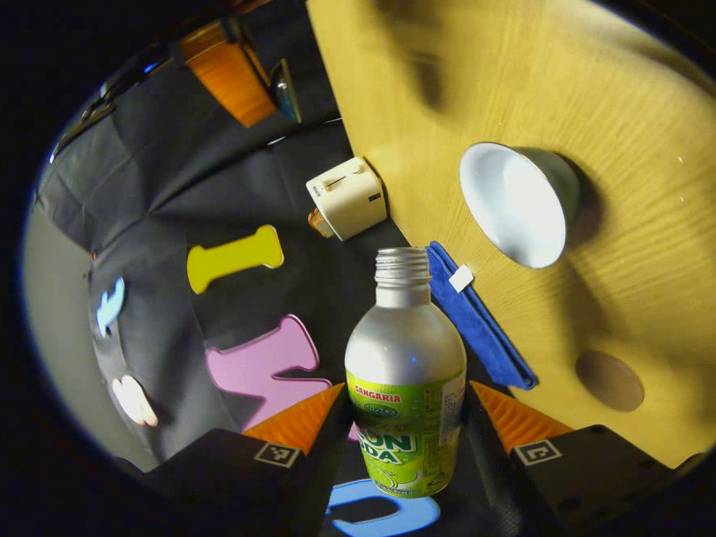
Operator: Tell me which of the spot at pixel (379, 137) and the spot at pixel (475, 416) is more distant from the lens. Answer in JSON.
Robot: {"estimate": "spot at pixel (379, 137)"}
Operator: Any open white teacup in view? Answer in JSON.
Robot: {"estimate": true}
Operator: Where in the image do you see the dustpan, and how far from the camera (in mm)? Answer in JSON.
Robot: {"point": null, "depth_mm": null}
